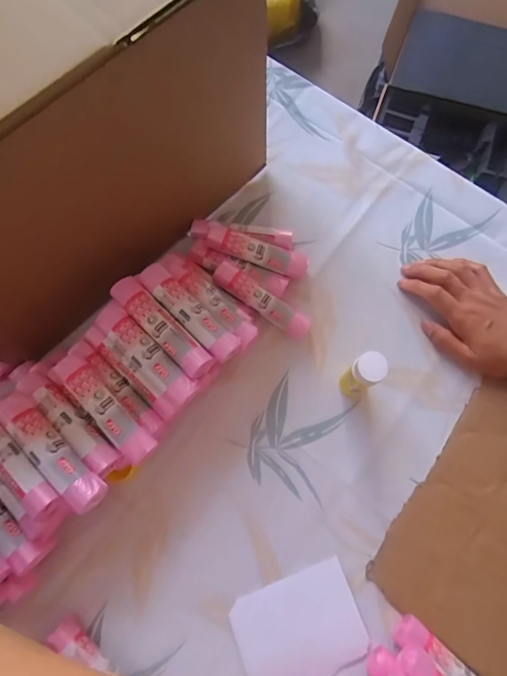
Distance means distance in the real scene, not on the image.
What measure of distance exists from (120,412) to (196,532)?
0.520ft

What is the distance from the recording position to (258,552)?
17.70 inches

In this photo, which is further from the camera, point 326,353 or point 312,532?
point 326,353

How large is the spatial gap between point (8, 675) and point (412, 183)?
1.939 feet

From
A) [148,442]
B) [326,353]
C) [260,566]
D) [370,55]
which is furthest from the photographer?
[370,55]

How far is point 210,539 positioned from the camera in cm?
45.3

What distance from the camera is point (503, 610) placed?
1.405ft

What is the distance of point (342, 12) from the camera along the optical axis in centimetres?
117.6

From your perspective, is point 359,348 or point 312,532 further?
point 359,348

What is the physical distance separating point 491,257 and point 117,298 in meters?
0.44

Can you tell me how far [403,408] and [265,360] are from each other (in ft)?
0.54

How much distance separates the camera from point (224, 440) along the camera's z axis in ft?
1.56

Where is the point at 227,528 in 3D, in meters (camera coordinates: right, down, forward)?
(-0.027, 0.198, 0.456)

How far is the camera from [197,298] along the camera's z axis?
17.19 inches

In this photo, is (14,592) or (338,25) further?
(338,25)

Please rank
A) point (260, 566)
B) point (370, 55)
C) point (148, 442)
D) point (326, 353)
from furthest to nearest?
point (370, 55)
point (326, 353)
point (260, 566)
point (148, 442)

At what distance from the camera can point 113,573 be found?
0.44m

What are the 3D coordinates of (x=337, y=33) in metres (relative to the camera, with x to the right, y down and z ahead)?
(0.241, -0.871, 1.214)

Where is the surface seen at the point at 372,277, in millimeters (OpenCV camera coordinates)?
(145, -73, 522)

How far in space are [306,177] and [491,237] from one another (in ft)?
0.80

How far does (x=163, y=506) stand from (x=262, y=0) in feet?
1.56

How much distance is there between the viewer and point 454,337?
1.576 ft

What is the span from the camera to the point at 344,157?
1.827ft
